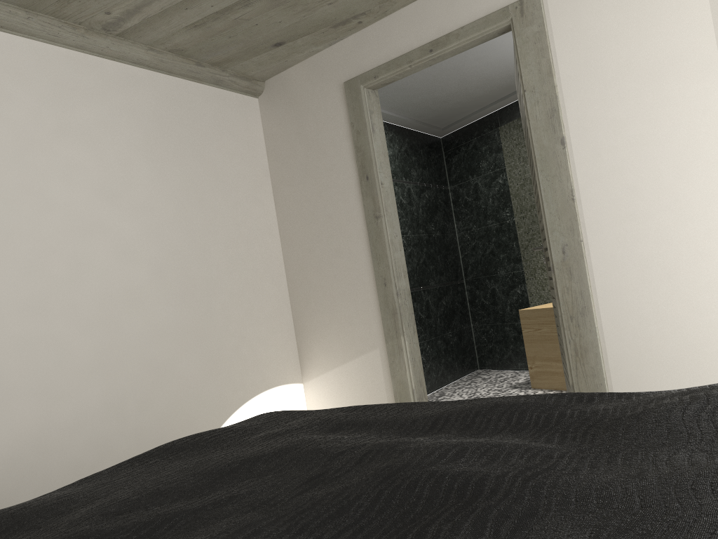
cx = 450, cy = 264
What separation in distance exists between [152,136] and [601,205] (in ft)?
8.90

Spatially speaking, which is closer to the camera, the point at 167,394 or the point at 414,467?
the point at 414,467

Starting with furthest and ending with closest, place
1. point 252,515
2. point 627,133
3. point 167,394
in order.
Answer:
point 167,394, point 627,133, point 252,515

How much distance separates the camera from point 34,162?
3.10 meters

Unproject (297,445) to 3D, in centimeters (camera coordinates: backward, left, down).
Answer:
(-138, 34, 41)

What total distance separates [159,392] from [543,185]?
2.47 metres

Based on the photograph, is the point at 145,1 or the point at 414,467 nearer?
the point at 414,467

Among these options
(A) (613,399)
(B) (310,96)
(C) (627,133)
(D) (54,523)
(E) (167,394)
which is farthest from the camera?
(B) (310,96)

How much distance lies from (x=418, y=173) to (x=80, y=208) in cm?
386

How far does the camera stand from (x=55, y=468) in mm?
2966

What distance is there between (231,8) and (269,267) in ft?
5.87

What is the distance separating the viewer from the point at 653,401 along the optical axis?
1.28m

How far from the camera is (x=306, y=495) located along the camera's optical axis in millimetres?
1044

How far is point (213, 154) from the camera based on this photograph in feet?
13.6

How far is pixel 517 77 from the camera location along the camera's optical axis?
3845 mm

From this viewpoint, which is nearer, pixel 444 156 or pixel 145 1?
pixel 145 1

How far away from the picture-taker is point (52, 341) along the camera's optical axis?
9.99ft

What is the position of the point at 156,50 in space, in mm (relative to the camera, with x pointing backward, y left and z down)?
(-3746, 1802, -1312)

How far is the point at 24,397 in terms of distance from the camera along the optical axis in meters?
2.89

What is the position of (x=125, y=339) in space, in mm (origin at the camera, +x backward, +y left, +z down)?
(-3391, 1800, 411)

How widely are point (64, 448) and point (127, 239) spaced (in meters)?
1.15

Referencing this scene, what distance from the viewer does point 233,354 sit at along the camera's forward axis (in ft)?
13.3

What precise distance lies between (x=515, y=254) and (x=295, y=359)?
9.28 ft
